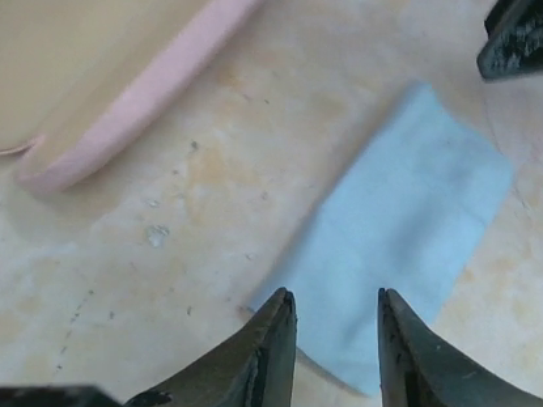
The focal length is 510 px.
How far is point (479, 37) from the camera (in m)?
0.28
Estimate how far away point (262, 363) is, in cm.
9.2
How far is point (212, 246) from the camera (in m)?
0.21
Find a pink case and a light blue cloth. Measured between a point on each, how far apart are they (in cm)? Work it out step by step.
Pink case: pixel (37, 58), depth ~ 20.8 cm
Light blue cloth: pixel (401, 225), depth ~ 23.1 cm
Difference in the image plane ~ 16.7 cm
Depth difference = 23.1 - 20.8 = 2.3 cm
Straight-line distance = sqrt(difference in the image plane**2 + depth difference**2) = sqrt(16.7**2 + 2.3**2) = 16.9 cm
